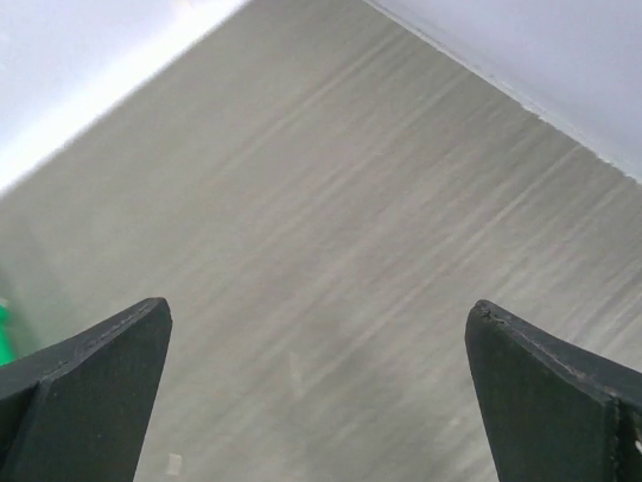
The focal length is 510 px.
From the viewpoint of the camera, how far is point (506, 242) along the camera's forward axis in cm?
31.6

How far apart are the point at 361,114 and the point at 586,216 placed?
174 mm

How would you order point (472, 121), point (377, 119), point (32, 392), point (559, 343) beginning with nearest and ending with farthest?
point (32, 392), point (559, 343), point (472, 121), point (377, 119)

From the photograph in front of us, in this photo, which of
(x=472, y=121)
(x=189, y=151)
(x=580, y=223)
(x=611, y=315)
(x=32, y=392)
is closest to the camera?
(x=32, y=392)

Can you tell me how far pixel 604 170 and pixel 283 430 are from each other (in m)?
0.255

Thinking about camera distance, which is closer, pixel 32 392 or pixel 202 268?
pixel 32 392

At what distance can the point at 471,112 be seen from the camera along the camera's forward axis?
36.5 centimetres

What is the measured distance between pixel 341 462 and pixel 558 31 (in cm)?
29.1

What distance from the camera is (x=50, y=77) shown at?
45.0 centimetres

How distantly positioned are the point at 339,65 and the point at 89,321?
27.7cm

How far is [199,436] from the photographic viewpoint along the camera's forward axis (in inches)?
12.45

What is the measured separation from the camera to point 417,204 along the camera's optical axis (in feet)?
1.131

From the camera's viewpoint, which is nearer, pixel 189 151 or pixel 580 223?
pixel 580 223

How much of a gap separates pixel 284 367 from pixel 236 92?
0.242 m

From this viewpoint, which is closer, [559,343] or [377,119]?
[559,343]

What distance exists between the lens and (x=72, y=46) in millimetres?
445

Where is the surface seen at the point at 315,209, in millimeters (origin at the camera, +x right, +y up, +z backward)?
(-4, 22, -365)

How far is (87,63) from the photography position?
461 mm

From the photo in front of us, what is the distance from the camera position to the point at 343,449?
29.0 cm

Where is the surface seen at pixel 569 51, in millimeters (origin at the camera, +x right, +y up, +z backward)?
(156, 119, -322)

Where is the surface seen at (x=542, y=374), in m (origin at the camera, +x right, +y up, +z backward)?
(0.042, -0.026, -0.097)

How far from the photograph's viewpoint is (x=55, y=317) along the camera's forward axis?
38.7 centimetres

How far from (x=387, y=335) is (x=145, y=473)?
0.173 meters
